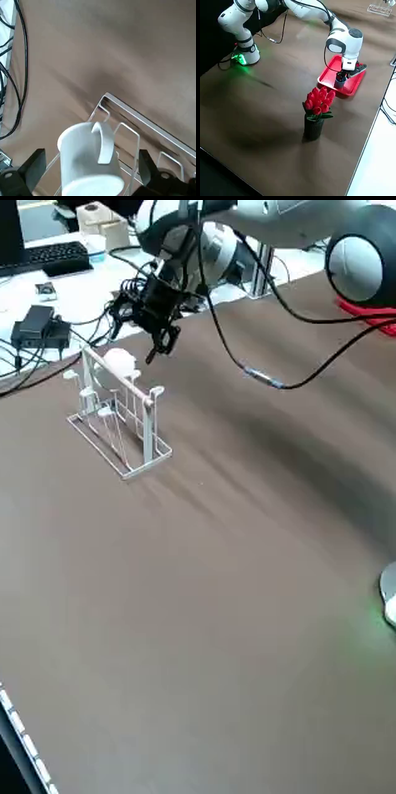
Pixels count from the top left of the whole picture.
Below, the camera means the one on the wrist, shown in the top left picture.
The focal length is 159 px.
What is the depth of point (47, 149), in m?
0.431
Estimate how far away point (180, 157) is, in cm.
27.6
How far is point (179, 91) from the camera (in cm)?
23.2
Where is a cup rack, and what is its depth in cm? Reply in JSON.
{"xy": [162, 132], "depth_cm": 26.7}
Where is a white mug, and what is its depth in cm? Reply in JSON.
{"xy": [90, 161], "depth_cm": 14.9}
